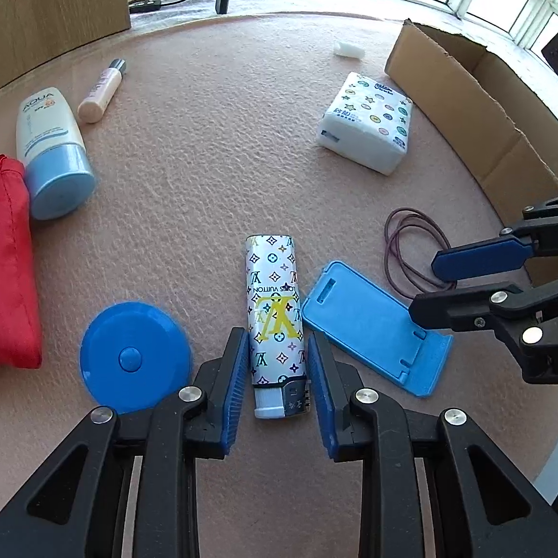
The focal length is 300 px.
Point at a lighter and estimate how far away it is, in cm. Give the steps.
Position in the image: (275, 312)
Edge pixels: (248, 327), (301, 324)
Size in the image = √((301 - 248)² + (327 - 324)²) = 53 px
Actual size ≈ 2.2 cm
Distance from the camera = focal length · actual size / size in the image = 300 · 2.2 / 53 = 12.5 cm
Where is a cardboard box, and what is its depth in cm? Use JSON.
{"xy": [485, 104], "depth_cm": 15.7}
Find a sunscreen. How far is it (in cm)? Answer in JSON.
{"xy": [53, 155], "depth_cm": 12.2}
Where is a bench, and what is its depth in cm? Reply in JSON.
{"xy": [205, 182], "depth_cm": 15.9}
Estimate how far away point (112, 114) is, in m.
0.175
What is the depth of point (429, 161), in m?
0.197
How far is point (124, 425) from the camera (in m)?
0.066
